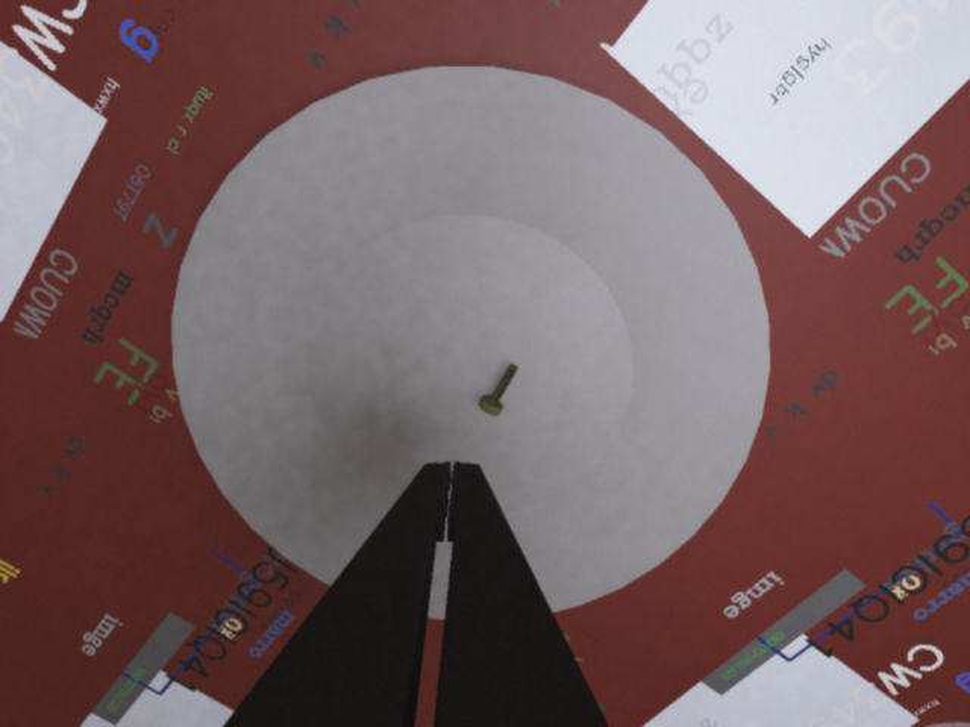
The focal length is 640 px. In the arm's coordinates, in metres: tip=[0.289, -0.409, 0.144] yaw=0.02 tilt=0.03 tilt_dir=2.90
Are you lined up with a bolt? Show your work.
Bolt: pixel (493, 400)
Spot straight below the gripper: (471, 357)
Error right in the image ~ 0.009 m
Error up in the image ~ -0.015 m
Image right, in the arm's axes = (cos(yaw), sin(yaw)) = (cos(0.02), sin(0.02)) = (1.000, 0.020)
Image up, in the arm's axes = (-sin(yaw), cos(yaw)) = (-0.020, 1.000)
Move = error right * image right + error up * image up = 0.009 * (1.000, 0.020) + (-0.015) * (-0.020, 1.000) = (0.009, -0.015) m
Target = tip + move = (0.289, -0.409) + (0.009, -0.015) = (0.298, -0.424) m
Length of the move = sqrt(0.009**2 + (-0.015)**2) = 0.017 m
Lined up (within 0.02 m)? 0.017 < 0.02, so yes
